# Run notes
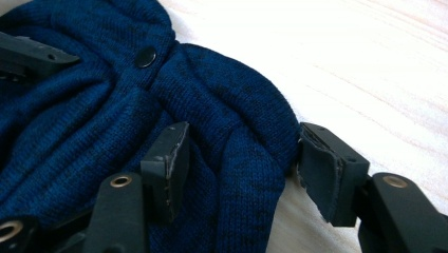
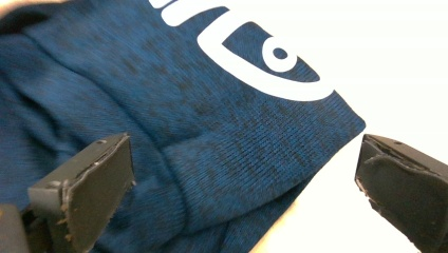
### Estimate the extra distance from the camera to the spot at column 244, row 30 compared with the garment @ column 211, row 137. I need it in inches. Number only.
1.1

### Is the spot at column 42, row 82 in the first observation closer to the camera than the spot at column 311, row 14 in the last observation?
yes

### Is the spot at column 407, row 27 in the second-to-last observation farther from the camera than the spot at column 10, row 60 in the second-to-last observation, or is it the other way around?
spot at column 407, row 27 in the second-to-last observation

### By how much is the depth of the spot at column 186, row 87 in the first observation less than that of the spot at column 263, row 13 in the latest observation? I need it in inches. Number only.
4.0

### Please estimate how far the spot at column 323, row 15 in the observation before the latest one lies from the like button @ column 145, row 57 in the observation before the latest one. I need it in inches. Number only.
4.2

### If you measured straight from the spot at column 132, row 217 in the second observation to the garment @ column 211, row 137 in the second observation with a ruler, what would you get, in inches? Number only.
2.4

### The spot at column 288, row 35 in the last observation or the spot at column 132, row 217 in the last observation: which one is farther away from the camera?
spot at column 288, row 35 in the last observation

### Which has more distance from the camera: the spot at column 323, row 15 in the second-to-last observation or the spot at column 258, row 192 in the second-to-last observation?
spot at column 323, row 15 in the second-to-last observation

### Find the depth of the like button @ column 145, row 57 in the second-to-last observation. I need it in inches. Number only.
3.8

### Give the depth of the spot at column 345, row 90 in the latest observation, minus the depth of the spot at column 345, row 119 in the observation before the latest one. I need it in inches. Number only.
1.8

